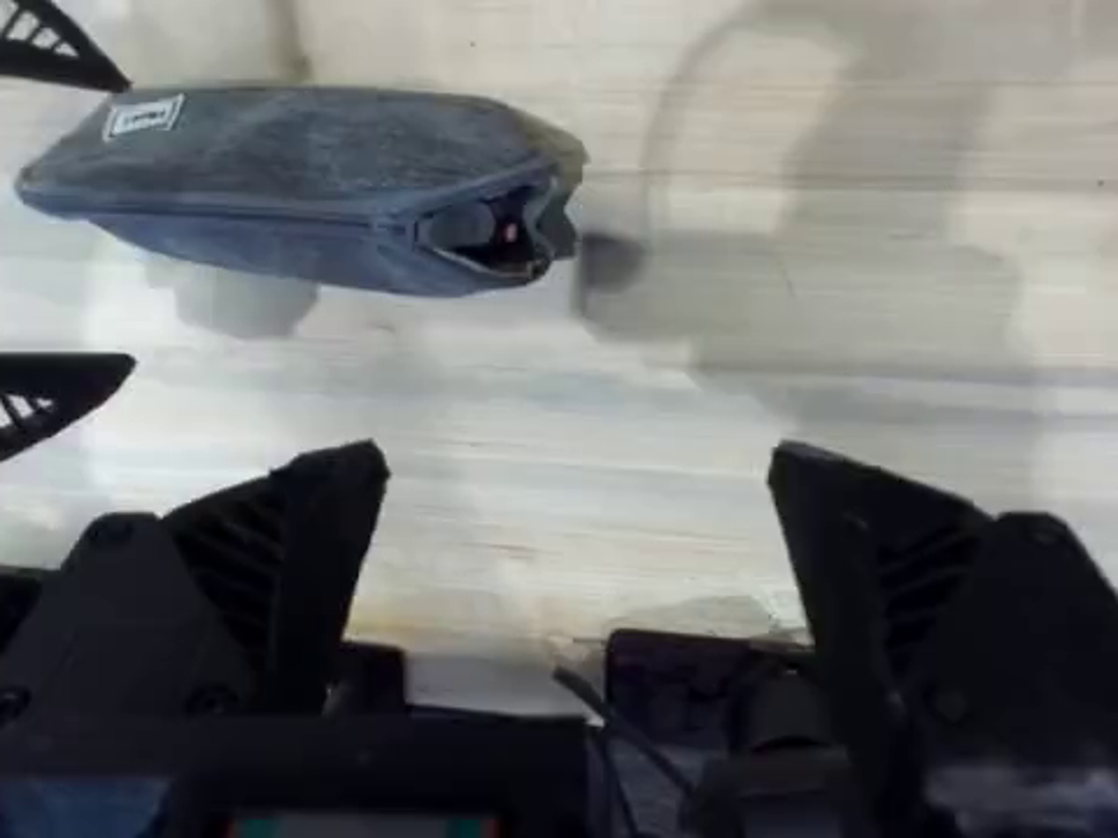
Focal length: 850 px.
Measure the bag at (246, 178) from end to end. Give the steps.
Actual span ≈ 23.0 cm
Endpoints: (38, 159), (562, 207)
Span in the image = √((562 − 38)² + (207 − 159)²) = 526 px
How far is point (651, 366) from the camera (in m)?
0.427
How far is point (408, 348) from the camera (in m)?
0.446
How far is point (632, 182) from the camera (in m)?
0.397
